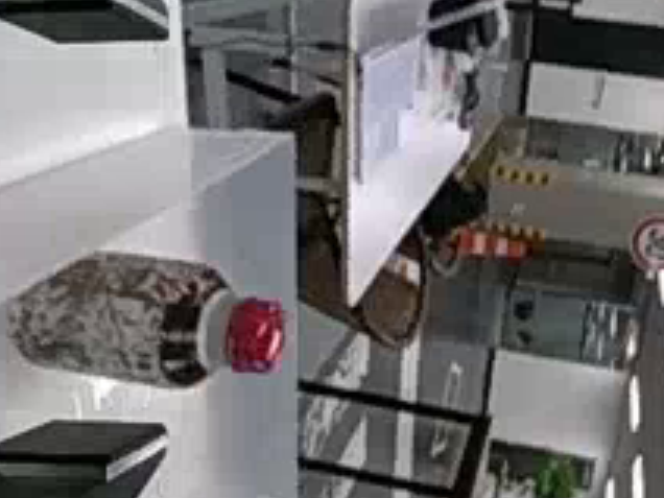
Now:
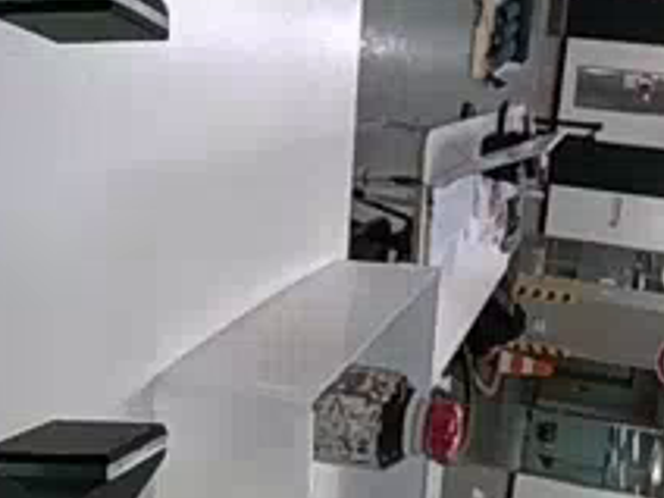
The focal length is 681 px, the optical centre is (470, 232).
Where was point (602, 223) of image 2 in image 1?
[584, 103]
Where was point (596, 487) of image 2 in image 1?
[573, 361]
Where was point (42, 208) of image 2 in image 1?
out of view
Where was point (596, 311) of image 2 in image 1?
[574, 192]
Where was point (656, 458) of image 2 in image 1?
[631, 334]
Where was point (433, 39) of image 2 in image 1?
out of view
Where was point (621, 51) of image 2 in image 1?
out of view
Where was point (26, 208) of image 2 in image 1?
out of view
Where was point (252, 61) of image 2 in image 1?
out of view
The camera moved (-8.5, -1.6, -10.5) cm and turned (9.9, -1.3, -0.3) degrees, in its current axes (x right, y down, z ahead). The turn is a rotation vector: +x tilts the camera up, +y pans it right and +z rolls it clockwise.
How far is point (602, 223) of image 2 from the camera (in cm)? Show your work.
Match in image 1: (584, 103)
Lens distortion: small
Corrected for the turn = (584, 103) rotated by (-9.9, 1.3, 0.3) degrees = (598, 223)
Disparity in x = 598 − 602 = -4 px, too small to triangulate
Estimated depth ≈ 1073.7 cm
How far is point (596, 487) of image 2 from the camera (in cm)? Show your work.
Match in image 1: (573, 361)
Lens distortion: small
Corrected for the turn = (573, 361) rotated by (-9.9, 1.3, 0.3) degrees = (593, 490)
Disparity in x = 593 − 596 = -3 px, too small to triangulate
Estimated depth ≈ 1158.8 cm
